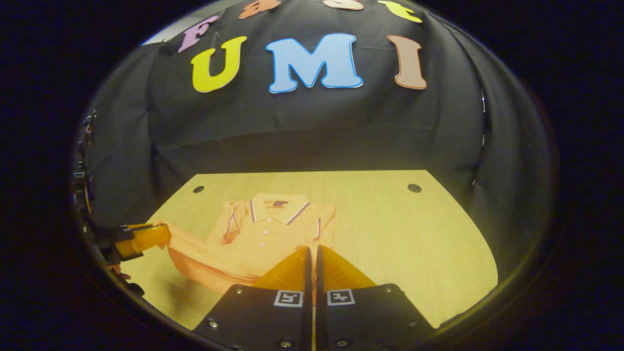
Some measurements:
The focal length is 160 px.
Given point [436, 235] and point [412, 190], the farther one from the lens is point [412, 190].
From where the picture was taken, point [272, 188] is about 0.55 meters away.
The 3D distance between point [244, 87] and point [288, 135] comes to 0.31 meters.
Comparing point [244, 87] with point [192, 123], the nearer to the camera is point [244, 87].
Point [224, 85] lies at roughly 0.50 meters from the camera.
